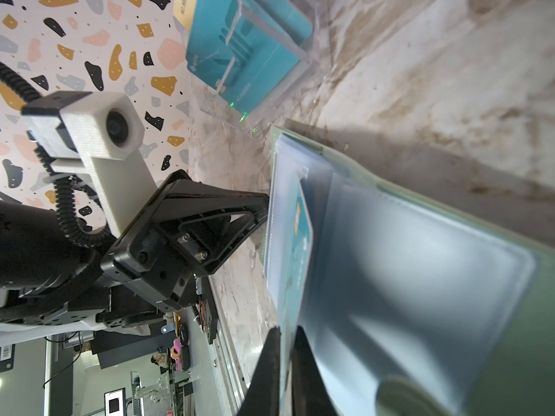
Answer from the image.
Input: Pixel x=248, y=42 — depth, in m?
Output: roughly 0.130 m
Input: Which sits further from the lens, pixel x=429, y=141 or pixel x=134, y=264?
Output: pixel x=134, y=264
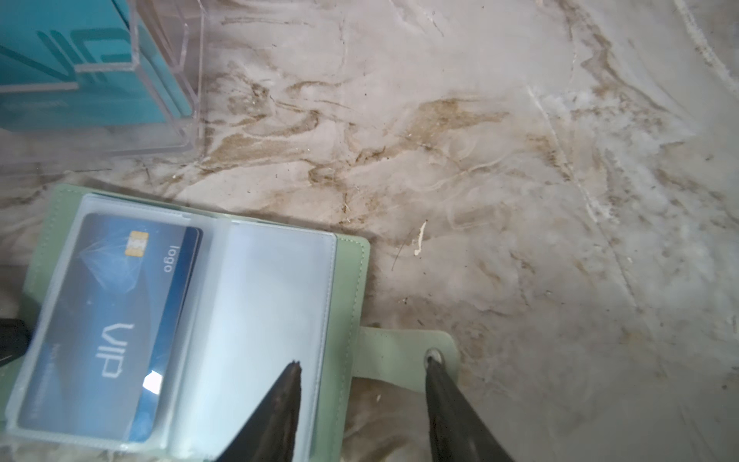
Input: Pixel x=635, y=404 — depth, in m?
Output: roughly 0.131 m
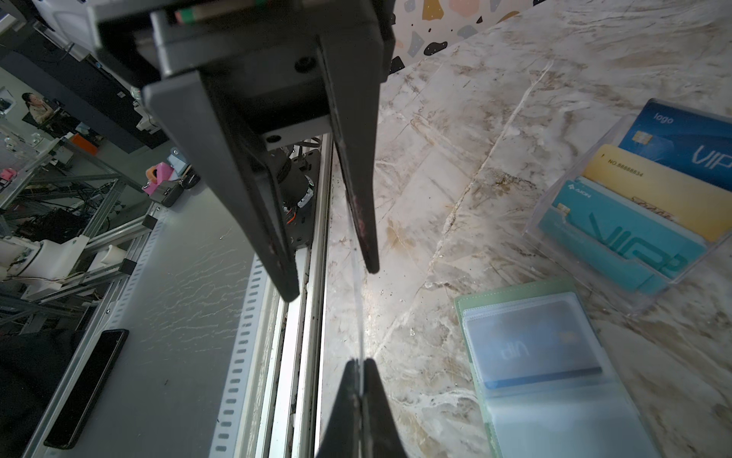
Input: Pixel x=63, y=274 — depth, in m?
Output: roughly 0.672 m
